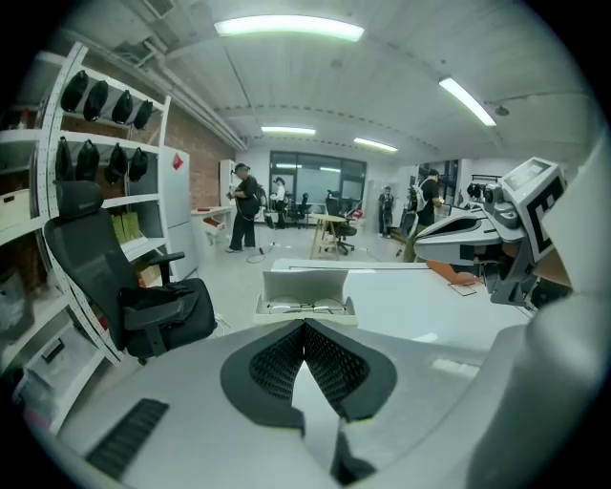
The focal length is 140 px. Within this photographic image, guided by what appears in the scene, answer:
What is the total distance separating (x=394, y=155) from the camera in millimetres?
4046

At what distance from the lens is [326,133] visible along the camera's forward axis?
11.202 ft

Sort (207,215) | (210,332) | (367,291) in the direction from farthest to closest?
(207,215) > (210,332) > (367,291)

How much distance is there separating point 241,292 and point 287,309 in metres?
1.442

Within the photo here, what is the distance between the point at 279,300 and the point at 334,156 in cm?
536.2

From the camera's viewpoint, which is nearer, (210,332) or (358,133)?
(210,332)

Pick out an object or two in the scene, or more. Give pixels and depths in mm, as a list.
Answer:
- case [306, 292]: 257 mm

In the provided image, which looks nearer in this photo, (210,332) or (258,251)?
(210,332)

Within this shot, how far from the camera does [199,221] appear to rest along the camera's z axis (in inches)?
74.84

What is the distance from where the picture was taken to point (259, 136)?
3.727m

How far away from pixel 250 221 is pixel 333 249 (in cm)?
164.3

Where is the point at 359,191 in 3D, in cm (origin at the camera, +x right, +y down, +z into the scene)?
(205.3, -200.0, 496.2)

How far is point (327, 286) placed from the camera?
10.34 inches

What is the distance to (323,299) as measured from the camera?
24.7 cm

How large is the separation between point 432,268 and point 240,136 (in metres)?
5.288

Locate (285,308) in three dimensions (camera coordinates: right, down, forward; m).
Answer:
(-0.028, 0.096, 0.209)

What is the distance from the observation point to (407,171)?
4348mm

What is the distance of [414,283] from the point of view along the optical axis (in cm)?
34.2
